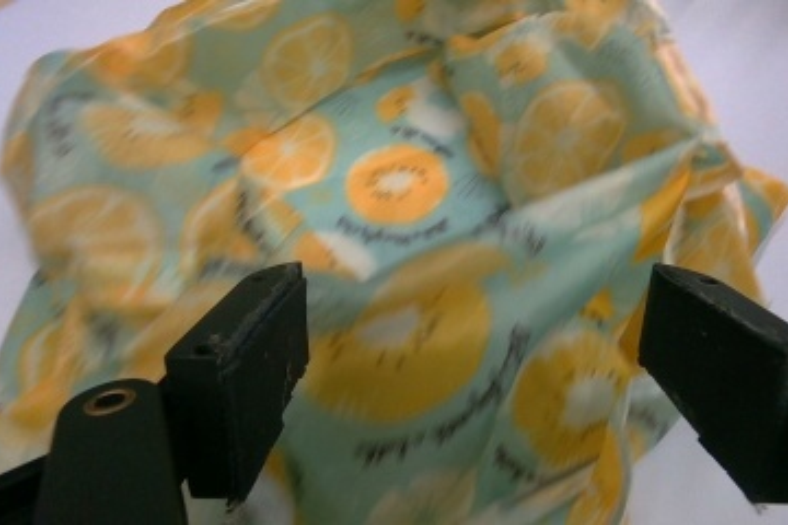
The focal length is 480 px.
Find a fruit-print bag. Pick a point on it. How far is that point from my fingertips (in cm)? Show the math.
Where the fingertips would meet: at (474, 294), depth ~ 11.4 cm
Fruit-print bag: at (462, 149), depth ~ 23.4 cm
Ahead = object depth - fingertip depth = 23.4 - 11.4 = 12.0 cm
Right of the fingertips ~ 0.5 cm
Down from the fingertips ~ -6.3 cm
Total distance = sqrt(ahead**2 + right**2 + down**2) = sqrt(12.0**2 + 0.5**2 + (-6.3)**2) = 13.6 cm
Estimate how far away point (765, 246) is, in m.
0.214
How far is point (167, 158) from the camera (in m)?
0.159
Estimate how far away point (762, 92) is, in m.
0.262
